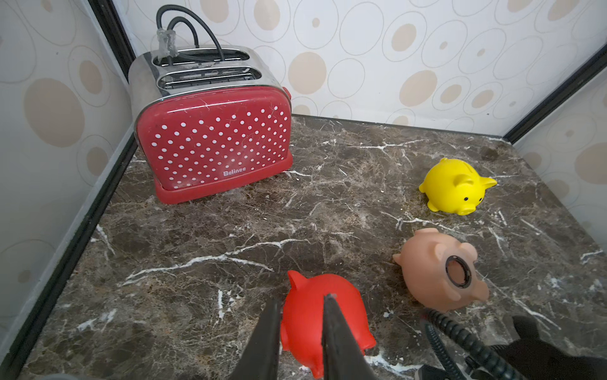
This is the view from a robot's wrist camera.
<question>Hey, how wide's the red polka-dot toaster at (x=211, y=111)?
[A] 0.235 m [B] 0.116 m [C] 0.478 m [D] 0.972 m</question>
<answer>A</answer>
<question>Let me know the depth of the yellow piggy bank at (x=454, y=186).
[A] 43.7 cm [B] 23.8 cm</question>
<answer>A</answer>
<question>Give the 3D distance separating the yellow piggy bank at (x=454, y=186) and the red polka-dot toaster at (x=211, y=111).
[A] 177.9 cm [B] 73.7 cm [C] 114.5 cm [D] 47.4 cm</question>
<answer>D</answer>
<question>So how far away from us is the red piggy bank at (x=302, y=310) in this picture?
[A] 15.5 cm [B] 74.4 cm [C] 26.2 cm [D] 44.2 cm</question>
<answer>C</answer>
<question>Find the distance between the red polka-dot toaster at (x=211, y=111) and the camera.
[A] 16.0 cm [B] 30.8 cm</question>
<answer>B</answer>
